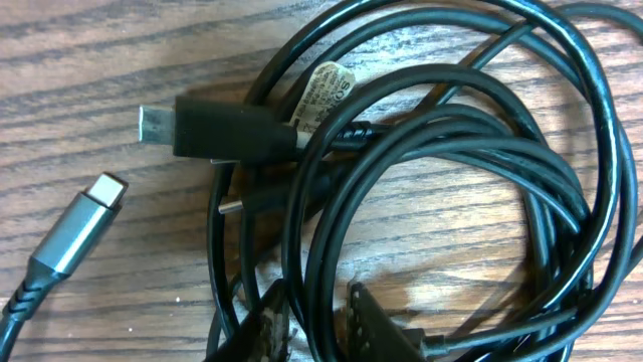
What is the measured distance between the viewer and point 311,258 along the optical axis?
85 millimetres

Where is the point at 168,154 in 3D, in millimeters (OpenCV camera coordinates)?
(-47, -8, 98)

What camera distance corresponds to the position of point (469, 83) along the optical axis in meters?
0.093

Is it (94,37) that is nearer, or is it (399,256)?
(94,37)

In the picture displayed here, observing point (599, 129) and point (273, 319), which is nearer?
point (273, 319)

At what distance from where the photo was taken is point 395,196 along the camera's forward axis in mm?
108

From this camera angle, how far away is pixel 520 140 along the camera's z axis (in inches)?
3.74

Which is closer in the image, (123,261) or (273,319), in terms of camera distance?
(273,319)

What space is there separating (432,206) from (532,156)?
33 mm

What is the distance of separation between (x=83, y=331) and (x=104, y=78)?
0.083 metres

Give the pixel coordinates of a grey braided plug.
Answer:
[75,226]

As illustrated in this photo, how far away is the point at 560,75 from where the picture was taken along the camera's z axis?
0.341 feet

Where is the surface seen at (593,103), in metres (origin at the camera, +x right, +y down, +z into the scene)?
(0.080, -0.023, 0.096)

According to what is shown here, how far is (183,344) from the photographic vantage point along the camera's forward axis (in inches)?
4.46

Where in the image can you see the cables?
(452,132)

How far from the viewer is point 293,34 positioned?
0.308 feet

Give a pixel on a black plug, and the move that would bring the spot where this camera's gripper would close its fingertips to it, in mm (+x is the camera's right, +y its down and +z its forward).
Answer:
(216, 129), offset (-22, -45, -26)

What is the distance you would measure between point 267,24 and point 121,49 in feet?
0.137

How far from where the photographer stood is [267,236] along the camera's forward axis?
10.6 centimetres

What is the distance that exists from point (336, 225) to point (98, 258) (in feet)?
0.258
